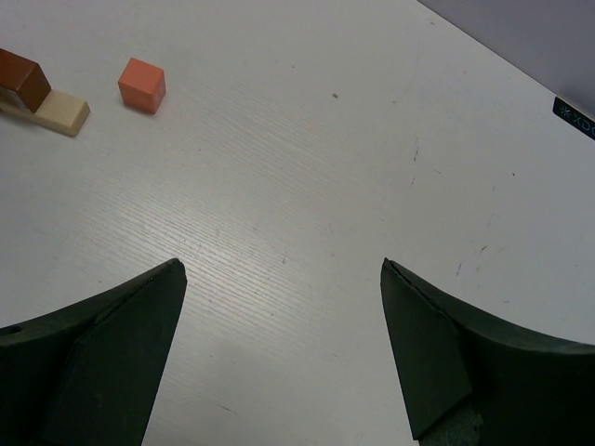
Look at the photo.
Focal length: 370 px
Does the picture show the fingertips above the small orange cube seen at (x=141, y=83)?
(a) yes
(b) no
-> (b) no
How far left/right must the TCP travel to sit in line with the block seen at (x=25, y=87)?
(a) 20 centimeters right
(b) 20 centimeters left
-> (b) 20 centimeters left
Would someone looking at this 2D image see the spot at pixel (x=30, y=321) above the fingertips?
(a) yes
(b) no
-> (b) no
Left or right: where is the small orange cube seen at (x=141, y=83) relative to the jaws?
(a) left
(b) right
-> (a) left
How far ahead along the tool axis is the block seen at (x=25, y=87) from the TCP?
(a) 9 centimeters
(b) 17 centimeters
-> (b) 17 centimeters
